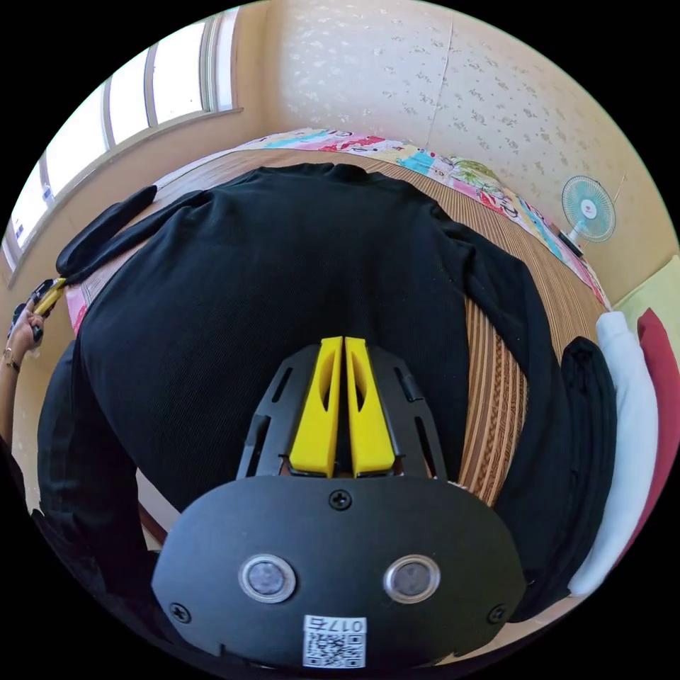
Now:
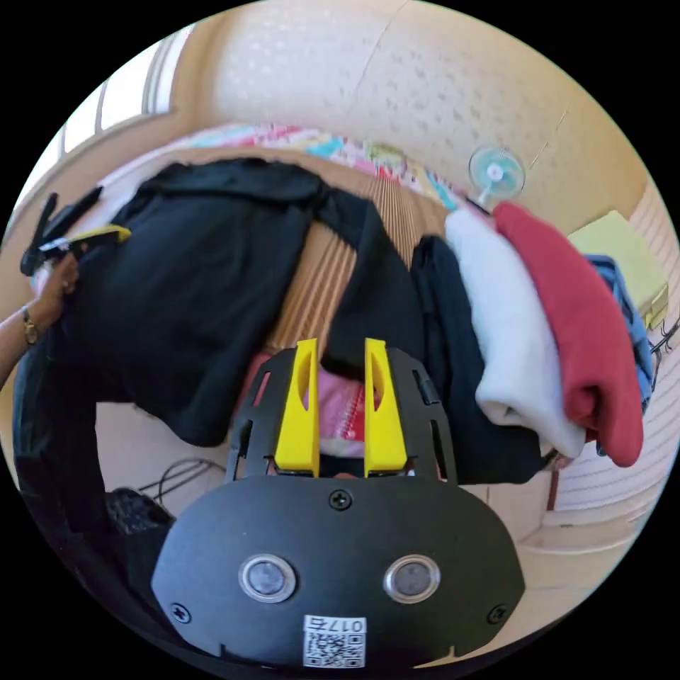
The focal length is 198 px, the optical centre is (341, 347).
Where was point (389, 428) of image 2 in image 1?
moved
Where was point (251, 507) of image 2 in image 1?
on the gripper
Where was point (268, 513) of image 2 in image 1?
on the gripper
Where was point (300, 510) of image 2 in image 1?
on the gripper
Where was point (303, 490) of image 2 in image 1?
on the gripper
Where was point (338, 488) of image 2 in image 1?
on the gripper
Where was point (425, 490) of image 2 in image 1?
on the gripper
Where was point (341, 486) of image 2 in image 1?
on the gripper
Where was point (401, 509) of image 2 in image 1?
on the gripper
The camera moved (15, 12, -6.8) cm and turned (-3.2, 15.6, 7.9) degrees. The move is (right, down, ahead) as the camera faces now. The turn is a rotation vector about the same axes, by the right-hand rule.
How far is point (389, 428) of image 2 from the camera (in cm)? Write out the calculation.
Same point in image 1: it moved, so can't triangulate
Depth ≈ 6.9 cm
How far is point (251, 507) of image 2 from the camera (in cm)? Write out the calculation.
Same point in image 1: it moves with the camera, so can't triangulate
Depth ≈ 4.0 cm
